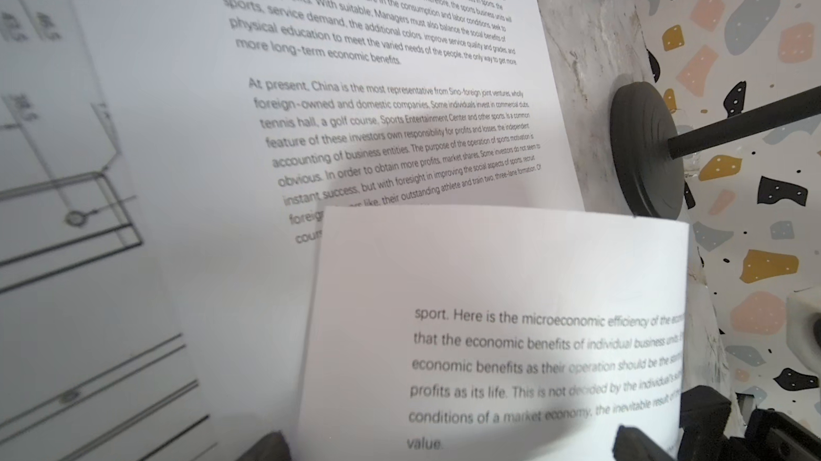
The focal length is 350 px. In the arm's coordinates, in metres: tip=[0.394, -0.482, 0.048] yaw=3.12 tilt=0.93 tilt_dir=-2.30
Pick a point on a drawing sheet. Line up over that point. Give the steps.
Drawing sheet: pixel (62, 194)
Spot straight below the gripper: (424, 445)
Error right in the image ≈ -0.081 m
Error up in the image ≈ 0.057 m
Image right, in the arm's axes = (cos(yaw), sin(yaw)) = (cos(3.12), sin(3.12)) = (-1.000, 0.022)
Image up, in the arm's axes = (-sin(yaw), cos(yaw)) = (-0.022, -1.000)
Move = error right × image right + error up × image up = -0.081 × (-1.000, 0.022) + 0.057 × (-0.022, -1.000) = (0.080, -0.059) m
Goal = tip + move = (0.394, -0.482) + (0.080, -0.059) = (0.474, -0.541) m
Length of the move = √(0.080² + (-0.059)²) = 0.099 m
Lined up before moving (within 0.02 m)? 0.099 ≥ 0.02, so no
